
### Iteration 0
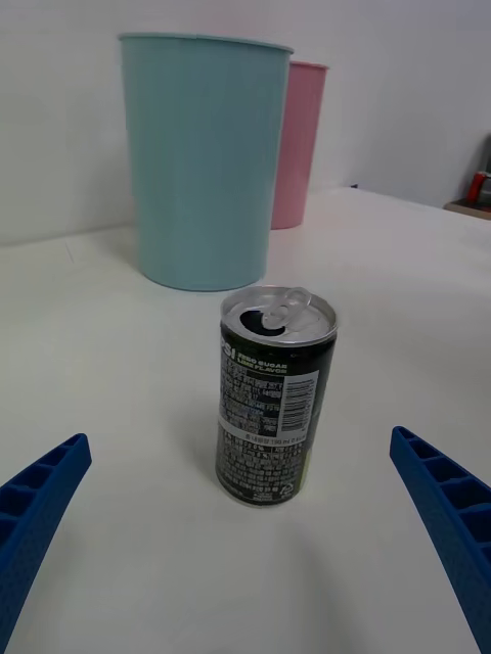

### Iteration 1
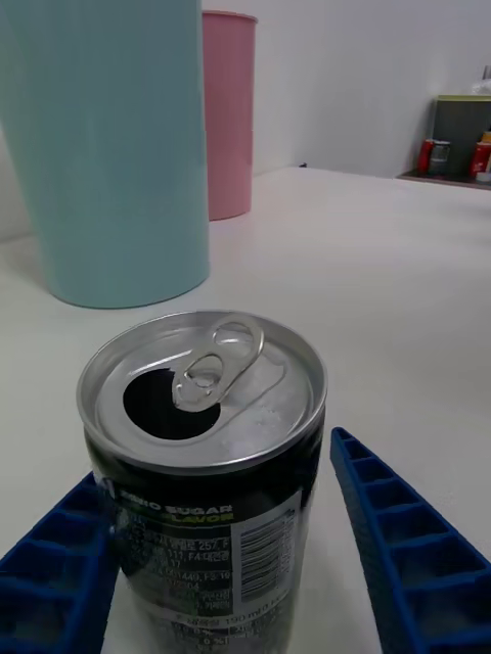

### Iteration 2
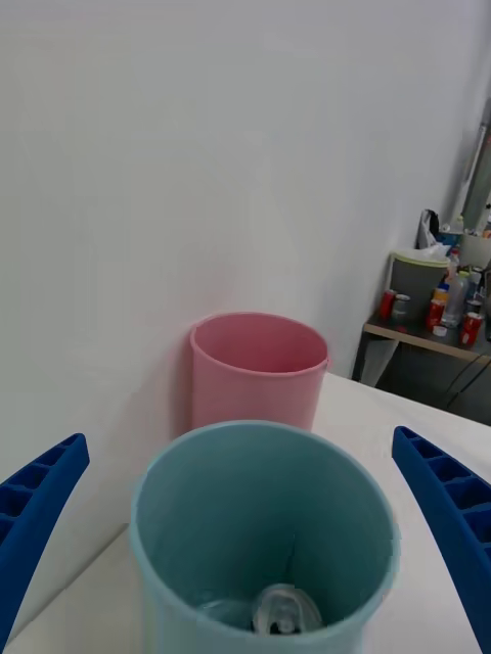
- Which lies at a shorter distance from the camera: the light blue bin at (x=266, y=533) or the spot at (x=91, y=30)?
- The spot at (x=91, y=30) is nearer the lens.
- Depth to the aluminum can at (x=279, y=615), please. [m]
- Close to 0.361m.
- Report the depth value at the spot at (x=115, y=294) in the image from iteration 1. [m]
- 0.321m from the camera.
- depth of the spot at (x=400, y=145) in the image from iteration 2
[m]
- Close to 1.199m.
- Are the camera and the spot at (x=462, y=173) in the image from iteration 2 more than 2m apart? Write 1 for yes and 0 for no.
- 1
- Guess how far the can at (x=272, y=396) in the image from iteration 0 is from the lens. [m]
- The can at (x=272, y=396) in the image from iteration 0 sits about 0.171m away.
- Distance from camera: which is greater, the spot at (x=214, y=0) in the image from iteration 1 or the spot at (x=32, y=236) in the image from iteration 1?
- That's the spot at (x=214, y=0) in the image from iteration 1.
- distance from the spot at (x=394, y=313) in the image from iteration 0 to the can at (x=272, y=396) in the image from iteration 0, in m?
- Straight line: 0.277m.
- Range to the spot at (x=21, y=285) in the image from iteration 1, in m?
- About 0.371m.
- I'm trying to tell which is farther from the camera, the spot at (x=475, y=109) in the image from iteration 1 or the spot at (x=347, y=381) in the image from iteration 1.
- The spot at (x=475, y=109) in the image from iteration 1 is farther.
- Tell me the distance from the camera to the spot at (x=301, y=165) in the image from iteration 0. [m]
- Close to 0.596m.
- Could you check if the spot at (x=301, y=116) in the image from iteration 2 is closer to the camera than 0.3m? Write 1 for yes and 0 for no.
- 0
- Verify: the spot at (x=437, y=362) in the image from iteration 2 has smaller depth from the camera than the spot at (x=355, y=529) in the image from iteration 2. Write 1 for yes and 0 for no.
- 0
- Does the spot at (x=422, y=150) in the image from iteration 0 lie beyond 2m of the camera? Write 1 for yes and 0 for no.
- 0
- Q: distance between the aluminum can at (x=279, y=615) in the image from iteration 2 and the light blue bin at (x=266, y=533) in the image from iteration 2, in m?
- Approximately 0.073m.
